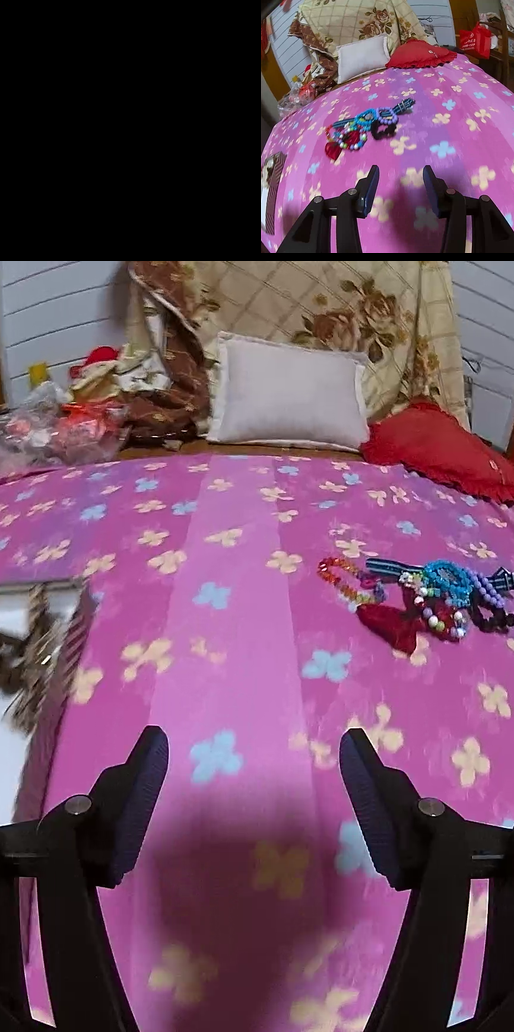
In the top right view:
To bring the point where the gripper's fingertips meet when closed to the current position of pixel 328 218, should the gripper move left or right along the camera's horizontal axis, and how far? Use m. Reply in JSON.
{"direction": "left", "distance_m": 0.056}

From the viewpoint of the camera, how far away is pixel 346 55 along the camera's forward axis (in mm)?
792

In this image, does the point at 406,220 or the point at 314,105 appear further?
the point at 314,105

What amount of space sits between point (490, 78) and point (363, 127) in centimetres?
53.5

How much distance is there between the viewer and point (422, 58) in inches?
20.26

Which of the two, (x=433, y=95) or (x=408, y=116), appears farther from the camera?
(x=433, y=95)

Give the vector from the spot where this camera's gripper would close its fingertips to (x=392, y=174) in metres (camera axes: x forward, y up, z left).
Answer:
(0.070, -0.033, 0.006)

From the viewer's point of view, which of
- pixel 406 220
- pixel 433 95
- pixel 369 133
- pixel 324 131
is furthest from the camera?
pixel 324 131

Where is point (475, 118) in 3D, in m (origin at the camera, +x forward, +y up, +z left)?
(0.221, 0.023, -0.199)

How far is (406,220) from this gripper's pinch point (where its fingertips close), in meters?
0.087

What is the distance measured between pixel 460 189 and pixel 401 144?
5.44 inches

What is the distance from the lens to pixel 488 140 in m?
0.175

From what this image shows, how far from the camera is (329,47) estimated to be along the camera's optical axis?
2.464 feet

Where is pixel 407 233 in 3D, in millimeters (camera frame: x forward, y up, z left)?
(115, -149, -24)

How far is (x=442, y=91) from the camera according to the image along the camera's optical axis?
324 millimetres

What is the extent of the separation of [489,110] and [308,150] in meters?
0.532

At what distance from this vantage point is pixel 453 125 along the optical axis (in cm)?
22.7

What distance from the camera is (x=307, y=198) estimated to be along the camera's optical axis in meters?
0.198

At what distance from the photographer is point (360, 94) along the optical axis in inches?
18.05

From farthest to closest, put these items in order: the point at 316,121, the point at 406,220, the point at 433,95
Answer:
1. the point at 316,121
2. the point at 433,95
3. the point at 406,220

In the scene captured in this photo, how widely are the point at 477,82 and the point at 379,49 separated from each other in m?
0.717

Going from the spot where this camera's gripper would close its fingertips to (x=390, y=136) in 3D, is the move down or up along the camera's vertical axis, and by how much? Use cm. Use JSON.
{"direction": "up", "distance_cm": 2.7}

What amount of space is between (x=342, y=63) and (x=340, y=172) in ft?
2.835

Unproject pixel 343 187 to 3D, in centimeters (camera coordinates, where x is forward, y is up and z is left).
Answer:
(19.9, -11.6, 8.8)

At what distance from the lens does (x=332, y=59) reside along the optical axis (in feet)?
2.632

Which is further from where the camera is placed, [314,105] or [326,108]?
[314,105]

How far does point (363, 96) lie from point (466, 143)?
37.4cm
